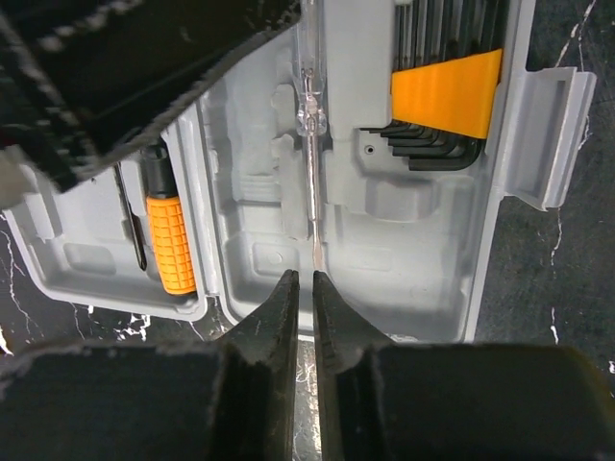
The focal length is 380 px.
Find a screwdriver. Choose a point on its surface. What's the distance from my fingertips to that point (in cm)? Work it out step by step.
Where the fingertips would meet: pixel (306, 283), depth ≈ 14.9 cm
Screwdriver: pixel (167, 228), depth ≈ 18.3 cm
Forward = object depth − fingertip depth = 18.3 − 14.9 = 3.4 cm
Right of the fingertips ≈ -6.8 cm
Down from the fingertips ≈ -2.3 cm
Total distance = √(forward² + right² + down²) = √(3.4² + (-6.8)² + (-2.3)²) = 7.9 cm
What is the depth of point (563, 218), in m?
0.15
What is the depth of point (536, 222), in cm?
15.9
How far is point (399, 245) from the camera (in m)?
0.17
